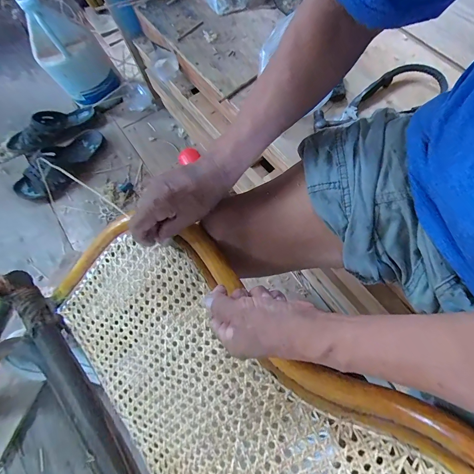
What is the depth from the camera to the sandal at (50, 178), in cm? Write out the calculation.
Opposite edges: (91, 130), (28, 200)
True size across the view ≈ 24.1 cm
Size in pixels = √((91 - 28)² + (200 - 130)²) = 94 px
Focal length ≈ 310 px
Distance = focal length · true size / size in pixels = 310 · 24.1 / 94 = 79.5 cm
